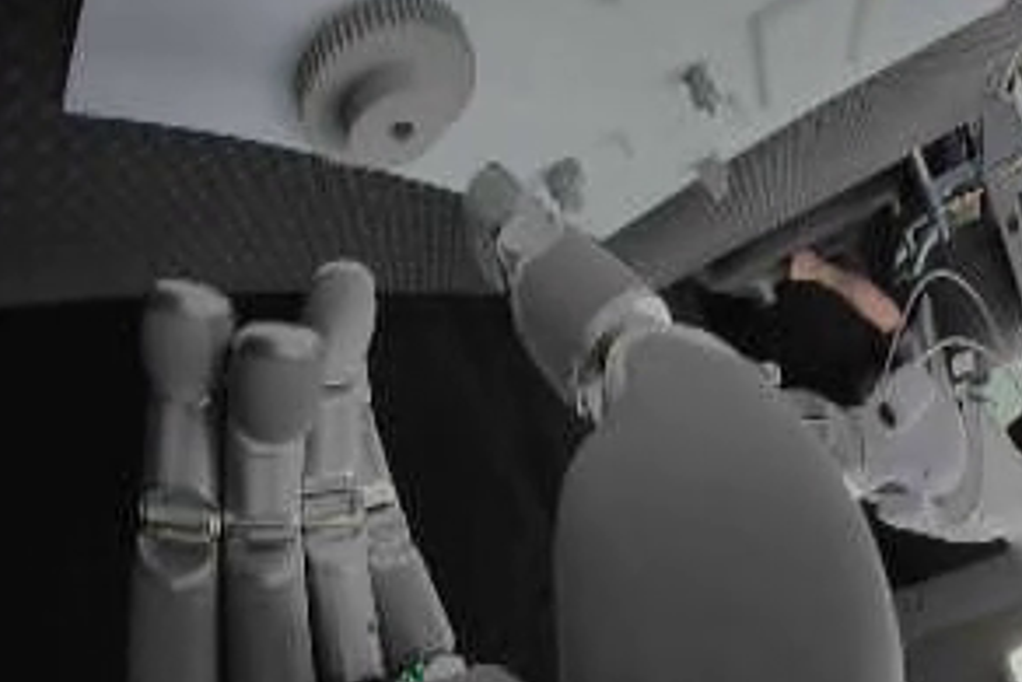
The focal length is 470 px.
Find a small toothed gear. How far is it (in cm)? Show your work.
Location: (383, 78)
Endpoints: (323, 145), (448, 8)
Span in pixels = √((448 − 323)² + (145 − 8)²) = 185 px
True span ≈ 5.4 cm
Depth = focal length × true span / span in pixels = 470 × 5.4 / 185 = 13.7 cm
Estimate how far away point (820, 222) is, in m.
1.13
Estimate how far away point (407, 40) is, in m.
0.12
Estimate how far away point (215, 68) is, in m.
0.12
